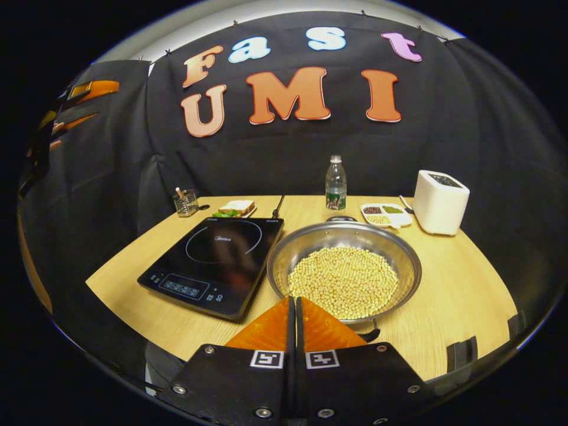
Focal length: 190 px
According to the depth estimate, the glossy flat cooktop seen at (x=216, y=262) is 340 mm from the camera.
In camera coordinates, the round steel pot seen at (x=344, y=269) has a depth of 326 mm.
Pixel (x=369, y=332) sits 200 mm from the camera.
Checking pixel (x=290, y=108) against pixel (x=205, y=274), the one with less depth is pixel (x=205, y=274).
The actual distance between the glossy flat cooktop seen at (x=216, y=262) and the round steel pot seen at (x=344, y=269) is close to 245 mm.
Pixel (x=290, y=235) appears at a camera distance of 380 mm.
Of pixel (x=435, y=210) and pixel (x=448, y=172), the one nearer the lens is pixel (x=435, y=210).
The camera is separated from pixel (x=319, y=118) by 680 mm.
